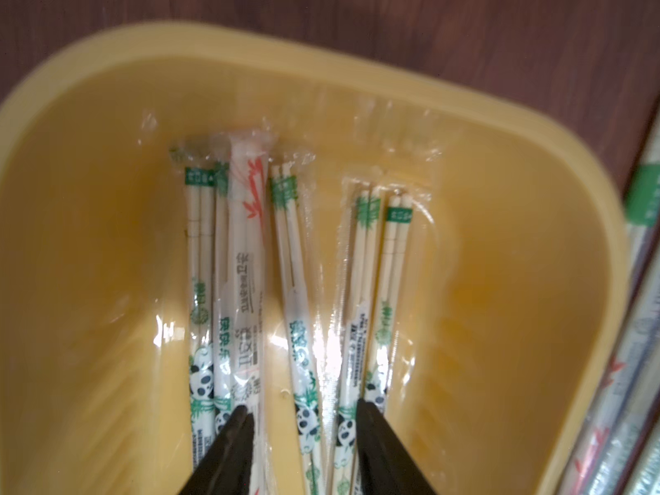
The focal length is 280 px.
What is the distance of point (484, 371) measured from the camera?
0.116m

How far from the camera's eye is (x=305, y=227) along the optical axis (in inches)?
4.84

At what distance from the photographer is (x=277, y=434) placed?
14.1 centimetres

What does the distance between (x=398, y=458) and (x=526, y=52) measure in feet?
0.503

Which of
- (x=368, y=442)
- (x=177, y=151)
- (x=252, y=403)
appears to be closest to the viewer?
(x=368, y=442)

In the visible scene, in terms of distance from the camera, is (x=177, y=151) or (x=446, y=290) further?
(x=446, y=290)

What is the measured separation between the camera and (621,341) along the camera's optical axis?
167 mm

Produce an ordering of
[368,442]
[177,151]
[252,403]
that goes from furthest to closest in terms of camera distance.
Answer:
[252,403]
[177,151]
[368,442]

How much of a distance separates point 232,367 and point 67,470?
0.200ft

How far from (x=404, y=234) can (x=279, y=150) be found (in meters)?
0.066

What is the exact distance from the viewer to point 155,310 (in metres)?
0.119

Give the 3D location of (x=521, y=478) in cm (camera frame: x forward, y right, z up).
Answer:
(9.8, 6.4, -7.3)

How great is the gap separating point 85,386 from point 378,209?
131 millimetres

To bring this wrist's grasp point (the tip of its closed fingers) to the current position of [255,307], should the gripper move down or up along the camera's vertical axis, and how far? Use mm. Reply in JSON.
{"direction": "up", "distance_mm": 27}

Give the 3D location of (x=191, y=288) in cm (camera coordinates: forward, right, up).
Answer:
(11.2, -5.9, -1.6)

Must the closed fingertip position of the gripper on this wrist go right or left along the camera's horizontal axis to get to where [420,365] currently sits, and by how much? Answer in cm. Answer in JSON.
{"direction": "right", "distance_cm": 5.3}

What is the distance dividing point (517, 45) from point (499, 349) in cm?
11.8

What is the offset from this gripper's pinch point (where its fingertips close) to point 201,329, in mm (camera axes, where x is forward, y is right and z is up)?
(22, -49, 18)

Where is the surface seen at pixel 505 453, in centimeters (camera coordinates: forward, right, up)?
(10.4, 6.3, -7.0)

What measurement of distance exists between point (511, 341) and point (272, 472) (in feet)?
0.435

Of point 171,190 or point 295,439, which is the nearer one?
point 171,190

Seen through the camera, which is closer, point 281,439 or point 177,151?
point 177,151

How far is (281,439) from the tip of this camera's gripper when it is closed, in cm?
6.6

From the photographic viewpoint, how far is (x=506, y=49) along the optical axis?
0.124 m

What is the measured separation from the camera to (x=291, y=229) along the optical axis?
11.9cm

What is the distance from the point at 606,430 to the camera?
0.591 feet

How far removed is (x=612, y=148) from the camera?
0.141 metres
